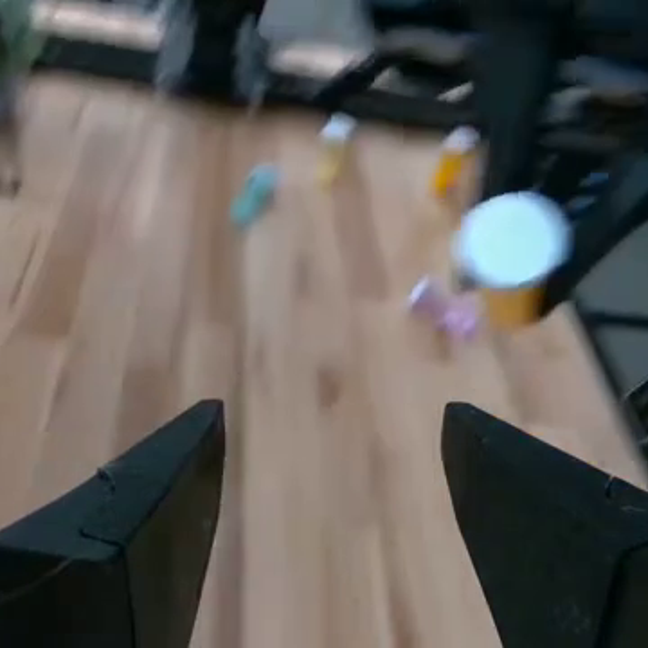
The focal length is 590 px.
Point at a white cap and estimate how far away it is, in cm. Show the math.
Pixel: (513, 236)
Opposite edges: (512, 193), (512, 287)
Apparent span = 287 - 193 = 94 px
True span ≈ 2.9 cm
Distance from the camera = focal length * true span / apparent span = 590 * 2.9 / 94 = 18.2 cm
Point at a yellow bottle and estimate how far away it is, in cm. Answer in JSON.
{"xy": [441, 182], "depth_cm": 63.9}
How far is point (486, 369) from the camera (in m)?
0.491
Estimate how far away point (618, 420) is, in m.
0.481
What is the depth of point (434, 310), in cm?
51.8
